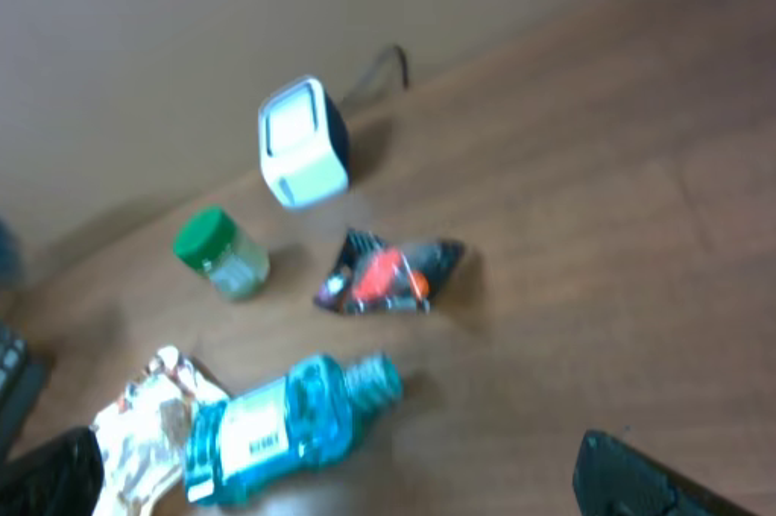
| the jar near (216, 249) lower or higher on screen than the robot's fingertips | higher |
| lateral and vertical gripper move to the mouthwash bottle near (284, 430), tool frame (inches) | left 1.5 / down 6.4 |
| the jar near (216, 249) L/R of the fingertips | left |
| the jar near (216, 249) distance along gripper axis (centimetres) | 37.1 |
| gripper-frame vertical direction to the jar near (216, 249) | down |
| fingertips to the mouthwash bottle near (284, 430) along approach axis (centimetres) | 18.4 |
